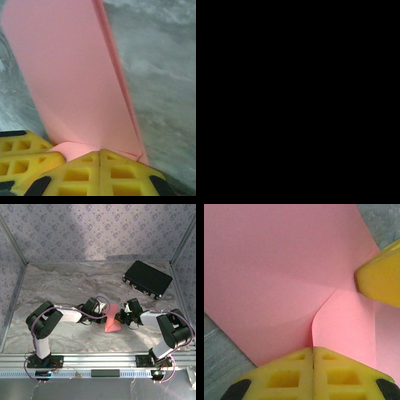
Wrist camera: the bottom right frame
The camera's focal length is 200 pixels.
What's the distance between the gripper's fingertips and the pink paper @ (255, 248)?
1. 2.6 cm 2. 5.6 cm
2. 5.6 cm
